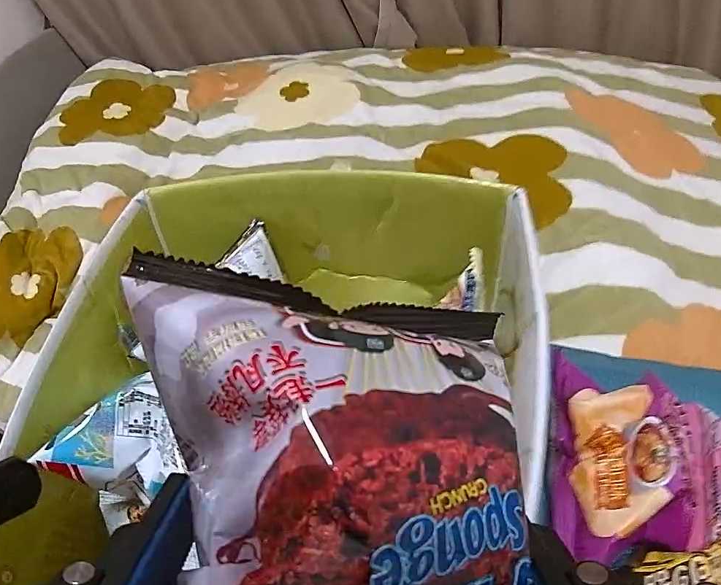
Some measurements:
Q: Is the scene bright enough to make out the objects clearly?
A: Yes, the scene is evenly lit and the main objects are easy to make out.
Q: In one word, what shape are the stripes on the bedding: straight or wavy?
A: Wavy
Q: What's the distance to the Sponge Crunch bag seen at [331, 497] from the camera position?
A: 2.7 inches
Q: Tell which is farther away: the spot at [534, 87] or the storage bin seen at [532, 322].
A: the spot at [534, 87]
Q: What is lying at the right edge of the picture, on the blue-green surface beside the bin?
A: A purple snack bag
